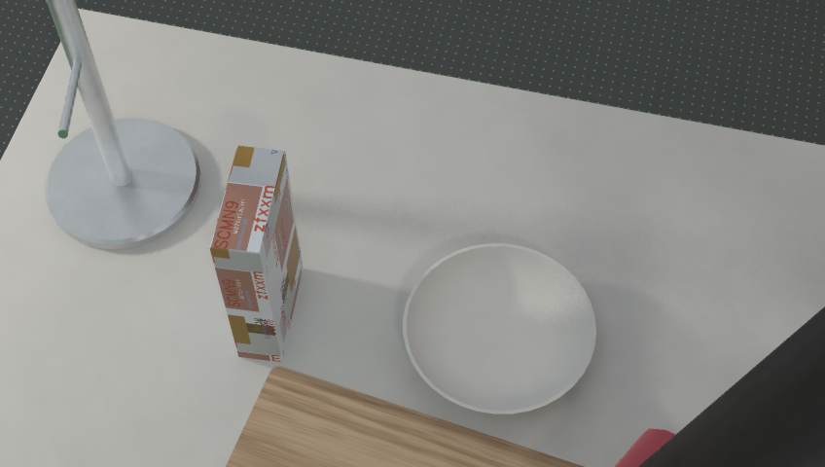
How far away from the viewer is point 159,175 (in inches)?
45.53

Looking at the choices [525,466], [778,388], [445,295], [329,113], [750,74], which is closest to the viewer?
[778,388]

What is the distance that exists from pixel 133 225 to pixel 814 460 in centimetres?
67.8

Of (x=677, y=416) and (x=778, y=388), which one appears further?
(x=677, y=416)

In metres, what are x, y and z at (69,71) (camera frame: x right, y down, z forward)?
(-0.332, -0.157, 1.240)

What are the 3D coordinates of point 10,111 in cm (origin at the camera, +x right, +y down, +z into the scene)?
(-70.4, -21.4, 224.2)

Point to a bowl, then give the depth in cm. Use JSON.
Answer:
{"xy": [499, 328], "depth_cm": 108.2}

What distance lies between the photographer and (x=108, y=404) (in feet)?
3.45

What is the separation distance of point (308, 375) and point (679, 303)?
32.2 cm

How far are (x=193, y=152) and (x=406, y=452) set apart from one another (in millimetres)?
349

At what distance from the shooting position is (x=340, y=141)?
1193 millimetres

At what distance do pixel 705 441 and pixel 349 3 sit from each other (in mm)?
1775

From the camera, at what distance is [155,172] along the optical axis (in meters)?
1.16

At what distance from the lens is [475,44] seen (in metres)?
2.32

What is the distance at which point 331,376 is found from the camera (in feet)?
3.49

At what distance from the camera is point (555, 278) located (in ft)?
3.54

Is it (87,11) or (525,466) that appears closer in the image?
(525,466)

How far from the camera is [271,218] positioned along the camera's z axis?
952mm
